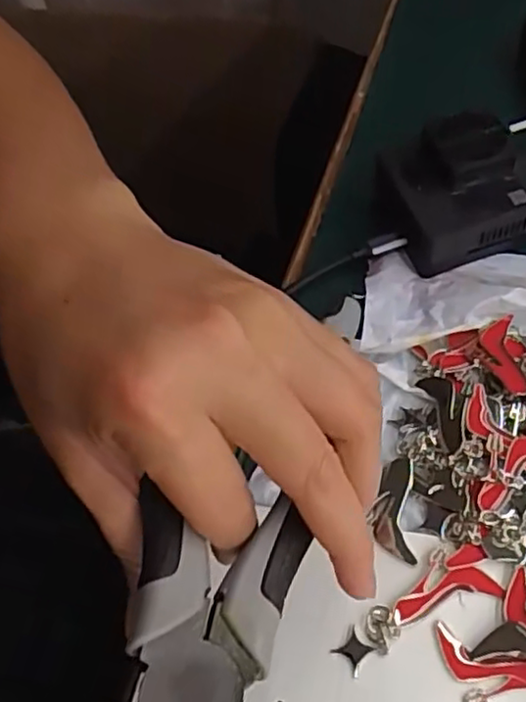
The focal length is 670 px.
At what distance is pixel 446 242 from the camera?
336 millimetres

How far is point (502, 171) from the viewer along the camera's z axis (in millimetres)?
343

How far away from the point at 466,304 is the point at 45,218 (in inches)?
7.91

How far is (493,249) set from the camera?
35.2 cm

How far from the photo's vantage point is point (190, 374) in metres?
0.167

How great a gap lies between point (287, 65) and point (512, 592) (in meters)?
0.760

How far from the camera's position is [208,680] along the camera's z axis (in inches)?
6.62

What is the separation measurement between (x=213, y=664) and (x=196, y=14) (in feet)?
2.944

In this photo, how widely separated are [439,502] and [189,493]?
14.6 centimetres

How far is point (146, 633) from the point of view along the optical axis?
17.0 cm

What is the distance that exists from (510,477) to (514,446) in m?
0.015

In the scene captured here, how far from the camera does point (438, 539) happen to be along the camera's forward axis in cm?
27.3

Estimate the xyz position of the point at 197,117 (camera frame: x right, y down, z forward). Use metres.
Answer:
(-0.087, -0.328, 0.997)

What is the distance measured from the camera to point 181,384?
0.166 meters

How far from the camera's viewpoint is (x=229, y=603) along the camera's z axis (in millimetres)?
178

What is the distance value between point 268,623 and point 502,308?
0.210 m

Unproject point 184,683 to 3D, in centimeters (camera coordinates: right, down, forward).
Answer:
(-1.9, 8.4, 16.7)

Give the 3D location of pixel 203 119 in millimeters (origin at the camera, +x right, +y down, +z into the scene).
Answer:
(-79, -325, 994)
